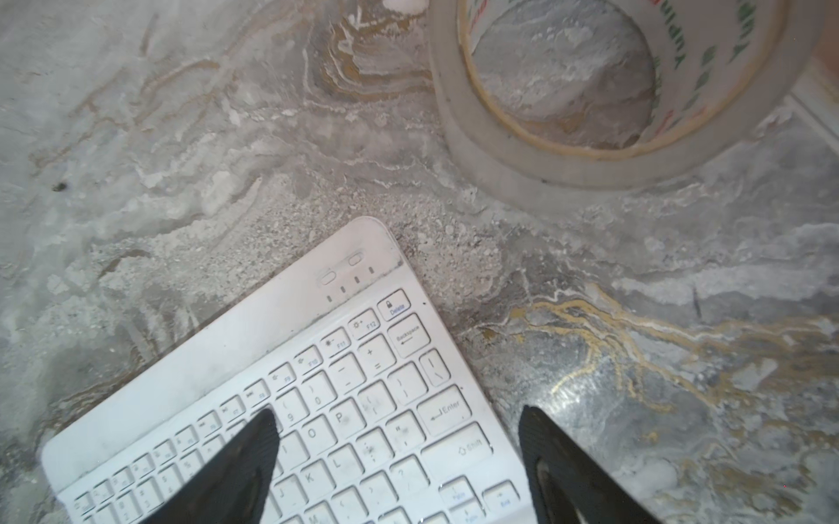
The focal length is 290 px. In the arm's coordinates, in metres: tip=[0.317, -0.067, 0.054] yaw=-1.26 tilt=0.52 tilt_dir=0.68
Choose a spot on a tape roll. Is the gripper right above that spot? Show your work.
Tape roll: pixel (686, 135)
Where the gripper would land: (423, 377)
Error right in the picture ≈ 0.078 m
Error up in the picture ≈ 0.081 m
Picture right, in the arm's axes = (cos(yaw), sin(yaw)) = (cos(-1.26), sin(-1.26)) = (0.306, -0.952)
Picture up, in the arm's axes = (-sin(yaw), cos(yaw)) = (0.952, 0.306)
Move = error right × picture right + error up × picture up = 0.078 × (0.306, -0.952) + 0.081 × (0.952, 0.306) = (0.101, -0.049) m
New position = tip + move = (0.317, -0.067) + (0.101, -0.049) = (0.418, -0.116) m
Distance to move = √(0.101² + (-0.049)²) = 0.112 m
Lined up (within 0.02 m)? 0.112 ≥ 0.02, so no
